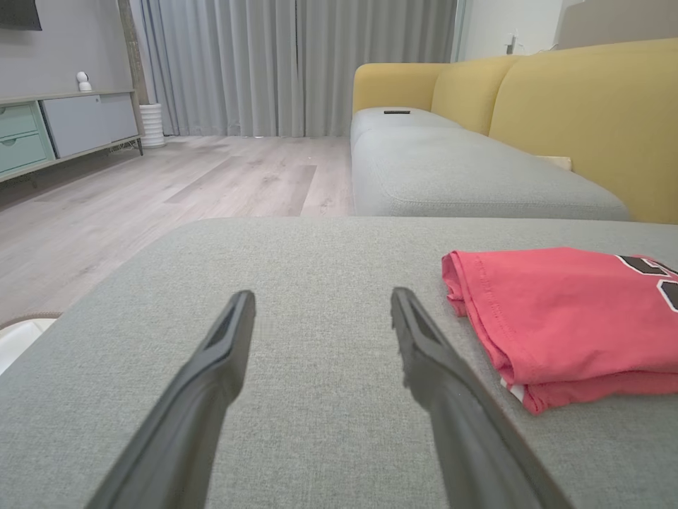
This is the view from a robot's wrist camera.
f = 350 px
**depth of the point at (x=484, y=175)**
It's 83 cm away.

**Is the point at (x=309, y=460) nearer to the camera than the point at (x=325, y=135), or the other way round?**
The point at (x=309, y=460) is closer.

**How far does the camera sit from the point at (x=337, y=51)?**
Close to 354 cm.

**Given the point at (x=458, y=91) and the point at (x=207, y=206), return the one farther from the camera.**
That would be the point at (x=458, y=91).

**For this image, determine the depth of the point at (x=99, y=190).**
Roughly 194 cm.

